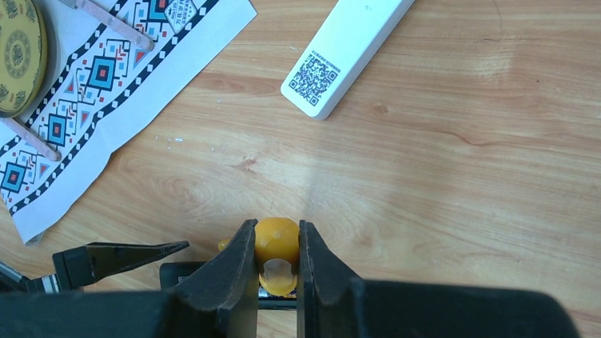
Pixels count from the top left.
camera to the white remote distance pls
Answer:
8.3 in
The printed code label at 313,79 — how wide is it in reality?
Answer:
1.0 in
